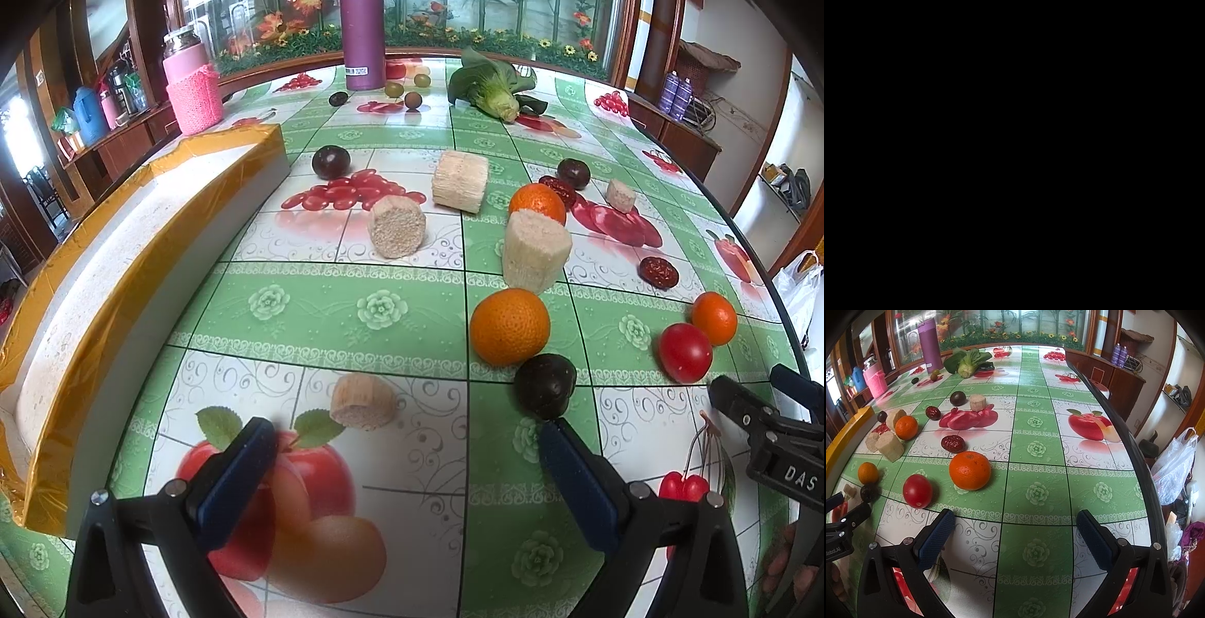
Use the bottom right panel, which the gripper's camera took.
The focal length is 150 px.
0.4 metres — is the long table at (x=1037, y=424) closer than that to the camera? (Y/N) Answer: Y.
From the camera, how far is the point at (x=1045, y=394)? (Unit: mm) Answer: 232 millimetres.
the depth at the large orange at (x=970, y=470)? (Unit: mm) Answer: 108 millimetres.
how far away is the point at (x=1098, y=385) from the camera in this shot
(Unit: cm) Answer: 86.5 centimetres.
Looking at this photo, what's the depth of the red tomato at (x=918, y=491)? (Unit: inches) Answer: 3.9 inches.
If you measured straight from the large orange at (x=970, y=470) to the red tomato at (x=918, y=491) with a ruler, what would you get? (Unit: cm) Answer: 4.8 centimetres.
